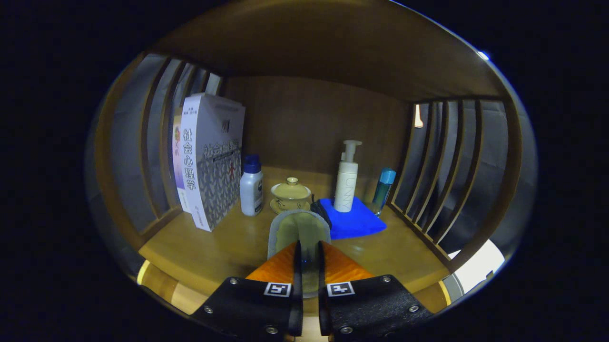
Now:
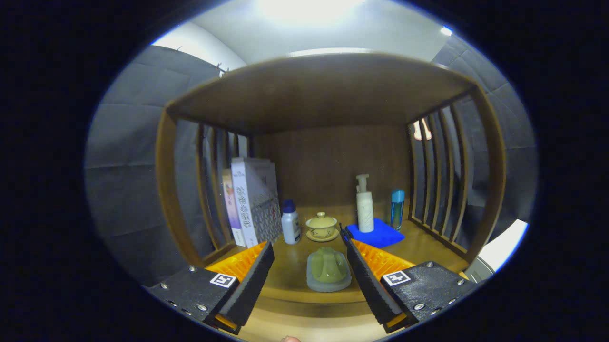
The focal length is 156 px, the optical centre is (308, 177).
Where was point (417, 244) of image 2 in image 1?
[396, 238]
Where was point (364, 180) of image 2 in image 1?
[353, 147]
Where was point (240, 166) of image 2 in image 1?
[195, 101]
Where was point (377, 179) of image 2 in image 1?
[363, 152]
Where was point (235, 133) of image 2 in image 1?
[208, 70]
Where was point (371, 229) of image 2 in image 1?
[348, 209]
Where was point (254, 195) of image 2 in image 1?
[207, 143]
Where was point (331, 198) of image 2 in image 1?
[308, 162]
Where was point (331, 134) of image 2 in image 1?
[325, 88]
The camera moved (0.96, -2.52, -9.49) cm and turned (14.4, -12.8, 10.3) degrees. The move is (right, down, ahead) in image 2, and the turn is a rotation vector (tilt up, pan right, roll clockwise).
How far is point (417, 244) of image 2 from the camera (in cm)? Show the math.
In image 1: (396, 238)
Lens distortion: too large to triangulate
Estimated depth ≈ 27.3 cm
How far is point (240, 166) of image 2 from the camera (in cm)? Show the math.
In image 1: (195, 101)
Lens distortion: too large to triangulate
Estimated depth ≈ 28.6 cm
